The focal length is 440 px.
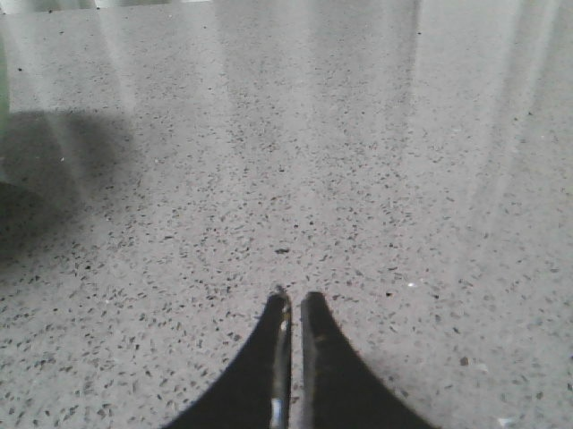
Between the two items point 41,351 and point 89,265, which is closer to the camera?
point 41,351

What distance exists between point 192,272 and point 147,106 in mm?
183

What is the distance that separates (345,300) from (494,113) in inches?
7.32

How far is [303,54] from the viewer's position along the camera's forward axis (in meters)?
0.396

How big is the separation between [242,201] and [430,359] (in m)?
0.117

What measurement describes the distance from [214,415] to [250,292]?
0.350ft

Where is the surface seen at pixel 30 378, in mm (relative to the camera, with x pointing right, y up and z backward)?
(-87, -58, -148)

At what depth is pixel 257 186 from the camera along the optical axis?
0.232 meters

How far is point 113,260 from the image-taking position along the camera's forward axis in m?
0.193

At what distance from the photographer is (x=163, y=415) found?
135 mm

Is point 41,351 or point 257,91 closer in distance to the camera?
point 41,351

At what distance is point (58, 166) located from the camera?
0.261m

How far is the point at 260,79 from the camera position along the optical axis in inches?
13.88

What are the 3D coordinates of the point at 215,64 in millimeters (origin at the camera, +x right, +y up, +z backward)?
(-65, 123, -386)

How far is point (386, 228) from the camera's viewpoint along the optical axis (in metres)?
0.199

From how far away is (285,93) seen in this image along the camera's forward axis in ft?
1.078

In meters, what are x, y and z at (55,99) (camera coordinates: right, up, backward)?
(-0.182, 0.082, -0.344)

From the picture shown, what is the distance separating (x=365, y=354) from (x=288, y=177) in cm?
11.4

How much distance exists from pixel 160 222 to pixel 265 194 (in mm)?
53

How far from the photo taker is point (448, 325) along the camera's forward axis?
15.5 centimetres

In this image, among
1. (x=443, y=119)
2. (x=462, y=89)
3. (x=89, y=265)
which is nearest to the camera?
(x=89, y=265)

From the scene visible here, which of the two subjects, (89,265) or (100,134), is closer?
(89,265)

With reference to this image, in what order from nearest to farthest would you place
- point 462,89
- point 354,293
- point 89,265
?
point 354,293 → point 89,265 → point 462,89
